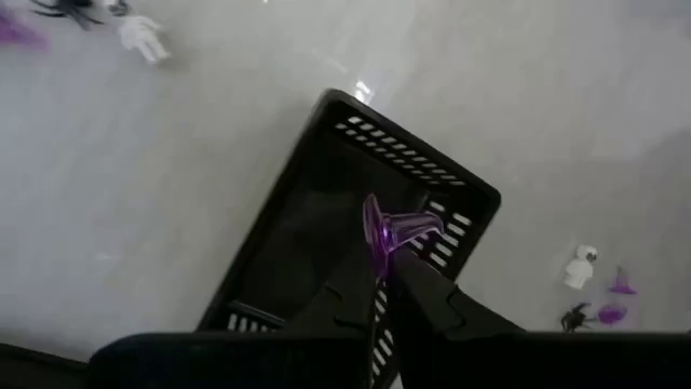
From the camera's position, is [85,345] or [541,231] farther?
[541,231]

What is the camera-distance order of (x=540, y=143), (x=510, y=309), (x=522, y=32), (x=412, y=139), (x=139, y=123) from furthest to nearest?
(x=510, y=309) → (x=540, y=143) → (x=522, y=32) → (x=139, y=123) → (x=412, y=139)

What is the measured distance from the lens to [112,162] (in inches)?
7.55

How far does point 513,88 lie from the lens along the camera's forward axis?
9.30 inches

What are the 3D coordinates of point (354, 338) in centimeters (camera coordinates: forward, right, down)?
(3.5, 0.1, 1.4)

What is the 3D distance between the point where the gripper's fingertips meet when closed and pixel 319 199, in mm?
116

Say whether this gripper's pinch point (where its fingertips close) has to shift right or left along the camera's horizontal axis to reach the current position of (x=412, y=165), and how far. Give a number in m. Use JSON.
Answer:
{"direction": "right", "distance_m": 0.027}

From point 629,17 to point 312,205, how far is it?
0.26m

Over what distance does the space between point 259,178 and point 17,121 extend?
0.12 m

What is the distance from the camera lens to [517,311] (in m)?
0.28

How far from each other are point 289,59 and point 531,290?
24.9 cm

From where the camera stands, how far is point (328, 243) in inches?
8.99

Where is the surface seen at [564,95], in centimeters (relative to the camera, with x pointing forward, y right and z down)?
(24.6, 15.3, -7.3)

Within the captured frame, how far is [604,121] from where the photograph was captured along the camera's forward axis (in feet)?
0.85

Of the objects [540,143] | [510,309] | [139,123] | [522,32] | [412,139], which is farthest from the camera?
[510,309]

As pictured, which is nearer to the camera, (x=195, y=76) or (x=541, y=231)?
(x=195, y=76)

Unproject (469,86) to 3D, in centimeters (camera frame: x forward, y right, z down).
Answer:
(22.9, 7.9, -7.3)

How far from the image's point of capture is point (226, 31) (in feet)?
0.62

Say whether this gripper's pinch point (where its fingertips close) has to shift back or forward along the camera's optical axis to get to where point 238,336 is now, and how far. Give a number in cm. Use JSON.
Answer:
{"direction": "back", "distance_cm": 7.4}

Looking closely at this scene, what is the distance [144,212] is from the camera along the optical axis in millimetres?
201

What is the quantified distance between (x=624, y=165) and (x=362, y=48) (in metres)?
0.23

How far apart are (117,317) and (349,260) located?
19.3cm

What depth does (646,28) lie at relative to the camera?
0.25 m

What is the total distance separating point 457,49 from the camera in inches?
8.72

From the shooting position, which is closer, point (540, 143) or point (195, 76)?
point (195, 76)

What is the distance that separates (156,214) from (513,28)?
0.827 feet

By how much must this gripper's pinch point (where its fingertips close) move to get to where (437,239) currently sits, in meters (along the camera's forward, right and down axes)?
(0.103, 0.044, 0.006)
